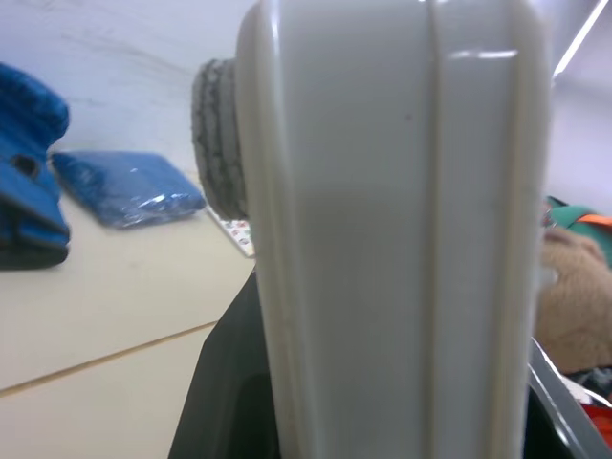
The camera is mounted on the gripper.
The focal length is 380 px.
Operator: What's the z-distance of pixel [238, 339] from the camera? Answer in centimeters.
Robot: Around 6.4 cm.
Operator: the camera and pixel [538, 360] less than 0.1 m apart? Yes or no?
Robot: yes
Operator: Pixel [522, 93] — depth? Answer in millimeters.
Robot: It's 52 mm away.
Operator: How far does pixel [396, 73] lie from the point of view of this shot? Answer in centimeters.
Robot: Around 5.4 cm.
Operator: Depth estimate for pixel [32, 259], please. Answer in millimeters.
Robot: Estimated at 345 mm.
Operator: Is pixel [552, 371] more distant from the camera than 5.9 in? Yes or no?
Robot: no
